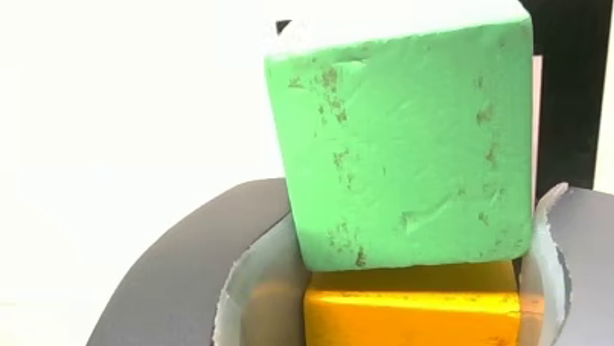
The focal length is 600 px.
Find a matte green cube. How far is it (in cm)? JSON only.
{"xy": [406, 124], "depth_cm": 8.8}
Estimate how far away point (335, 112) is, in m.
0.089
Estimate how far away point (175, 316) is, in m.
0.083
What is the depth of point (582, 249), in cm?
8.4
